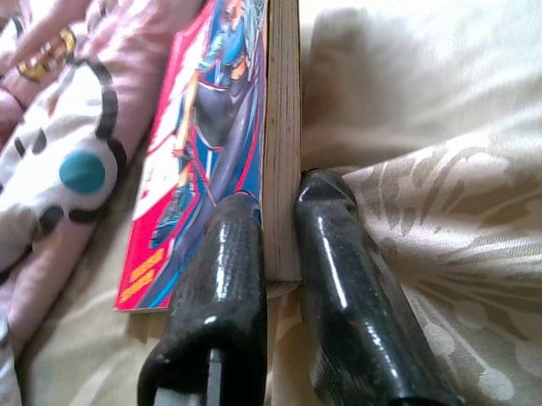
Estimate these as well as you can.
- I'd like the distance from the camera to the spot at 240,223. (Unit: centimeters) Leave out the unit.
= 7.1
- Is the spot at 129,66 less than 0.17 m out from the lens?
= No
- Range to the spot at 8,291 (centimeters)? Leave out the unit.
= 21.3
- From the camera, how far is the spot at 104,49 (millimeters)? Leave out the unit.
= 272
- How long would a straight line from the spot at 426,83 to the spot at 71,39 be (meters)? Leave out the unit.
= 0.437
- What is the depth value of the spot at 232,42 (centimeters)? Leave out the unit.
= 17.0
